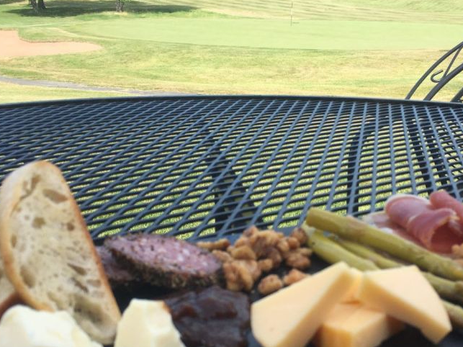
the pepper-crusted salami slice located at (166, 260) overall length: 6.3 centimetres.
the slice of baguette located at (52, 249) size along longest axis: 9.5 centimetres.
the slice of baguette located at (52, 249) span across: 4.5 centimetres.
